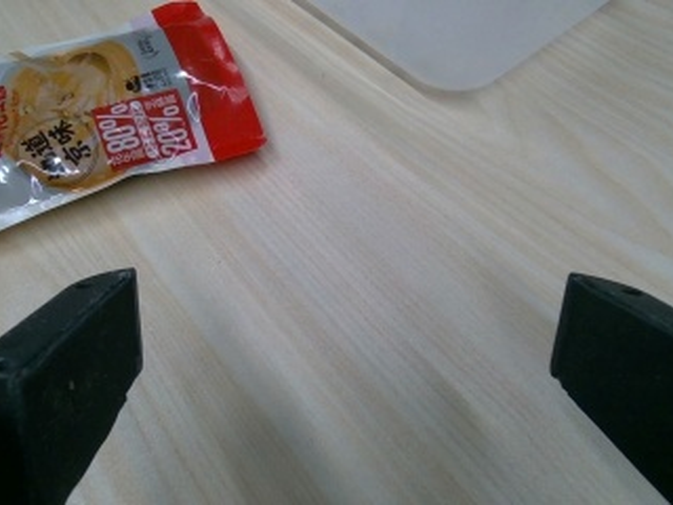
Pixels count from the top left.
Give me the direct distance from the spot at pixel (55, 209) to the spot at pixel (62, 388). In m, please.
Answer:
I get 0.113 meters.
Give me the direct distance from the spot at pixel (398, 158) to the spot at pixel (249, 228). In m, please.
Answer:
I get 0.060 meters.
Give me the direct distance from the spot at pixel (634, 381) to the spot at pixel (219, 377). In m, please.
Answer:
I get 0.095 meters.
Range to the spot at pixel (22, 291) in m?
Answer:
Roughly 0.135 meters.
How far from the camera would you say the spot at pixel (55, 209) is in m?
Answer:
It's about 0.151 meters away.
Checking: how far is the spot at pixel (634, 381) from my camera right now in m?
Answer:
Somewhere near 0.076 meters.
